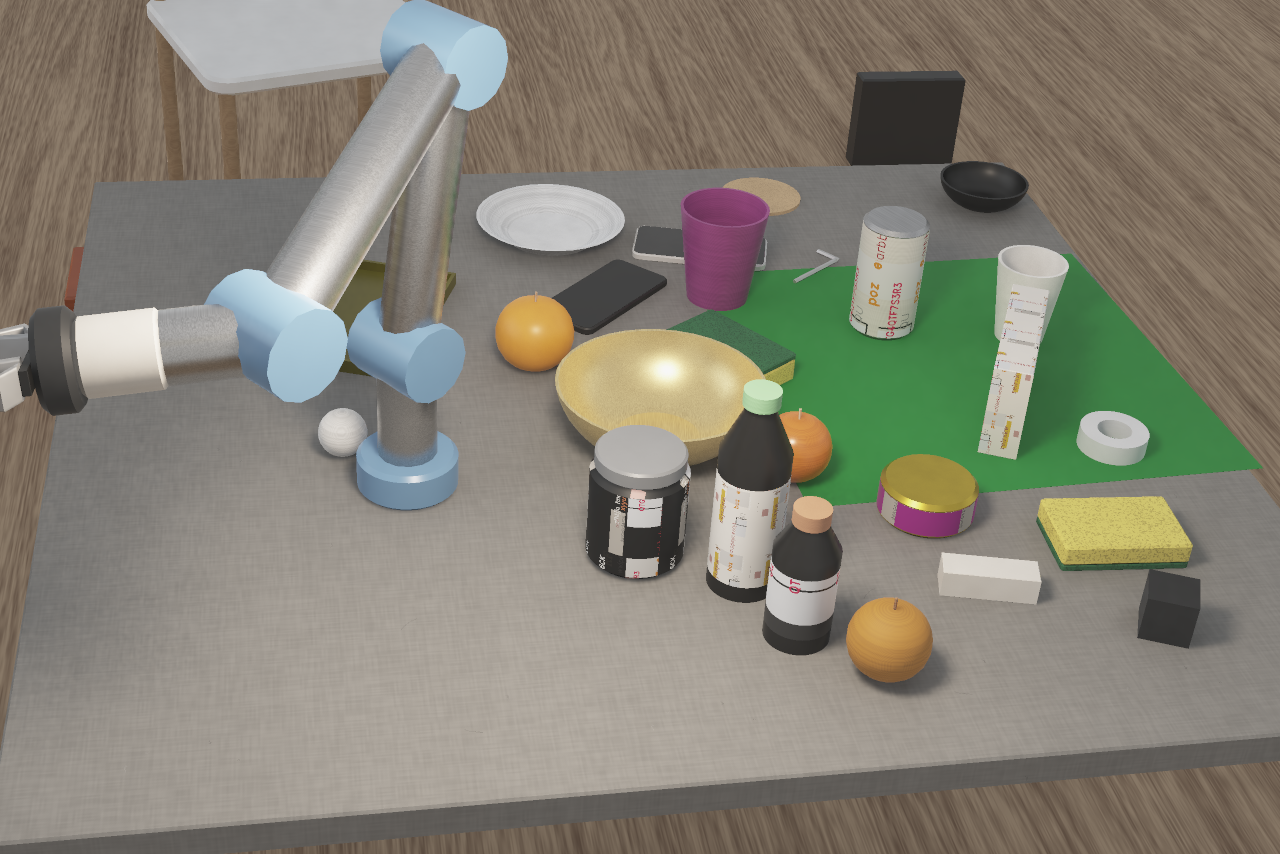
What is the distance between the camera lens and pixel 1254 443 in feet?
9.981

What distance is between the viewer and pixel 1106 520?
1.526 metres

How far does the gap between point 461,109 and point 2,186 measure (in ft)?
8.118

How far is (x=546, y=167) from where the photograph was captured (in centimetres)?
378.8

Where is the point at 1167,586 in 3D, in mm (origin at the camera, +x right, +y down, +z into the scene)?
(420, 127, 1428)

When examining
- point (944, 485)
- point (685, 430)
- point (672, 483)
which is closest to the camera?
point (672, 483)

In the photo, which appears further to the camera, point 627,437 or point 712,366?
point 712,366

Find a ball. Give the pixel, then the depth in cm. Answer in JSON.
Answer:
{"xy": [342, 432], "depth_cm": 155.3}

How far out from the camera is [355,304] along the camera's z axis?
1.801 metres

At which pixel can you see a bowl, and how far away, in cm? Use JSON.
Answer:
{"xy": [656, 386], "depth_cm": 168.1}

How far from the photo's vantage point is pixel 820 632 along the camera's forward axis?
1385mm

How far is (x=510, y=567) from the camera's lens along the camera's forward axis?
146.3 centimetres

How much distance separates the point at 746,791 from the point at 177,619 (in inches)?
18.06

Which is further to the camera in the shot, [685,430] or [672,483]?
[685,430]

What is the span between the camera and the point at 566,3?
4621 mm

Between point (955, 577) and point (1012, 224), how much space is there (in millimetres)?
715

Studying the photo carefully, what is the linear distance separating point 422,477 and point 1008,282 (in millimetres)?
640

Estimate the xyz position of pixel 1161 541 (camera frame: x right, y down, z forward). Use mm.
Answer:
(438, 96, 1505)

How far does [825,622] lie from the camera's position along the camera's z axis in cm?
138.3
